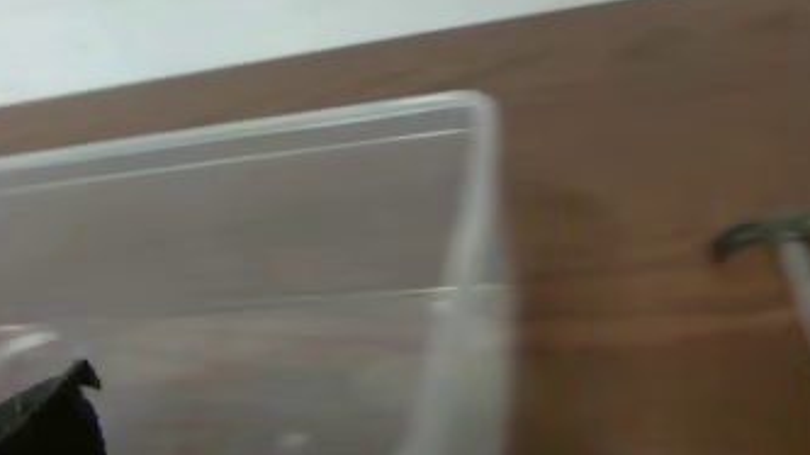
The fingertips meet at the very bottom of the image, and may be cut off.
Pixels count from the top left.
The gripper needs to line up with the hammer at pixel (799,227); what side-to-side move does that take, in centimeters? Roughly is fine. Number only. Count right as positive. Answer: 14
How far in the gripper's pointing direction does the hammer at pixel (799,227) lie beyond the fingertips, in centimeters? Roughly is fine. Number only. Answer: 23
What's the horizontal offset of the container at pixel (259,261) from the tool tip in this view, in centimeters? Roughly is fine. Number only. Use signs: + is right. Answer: -10
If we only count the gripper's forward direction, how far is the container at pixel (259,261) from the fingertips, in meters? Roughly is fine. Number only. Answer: 0.25
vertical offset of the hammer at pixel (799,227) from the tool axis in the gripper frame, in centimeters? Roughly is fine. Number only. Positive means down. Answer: 10
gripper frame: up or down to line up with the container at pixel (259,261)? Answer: down
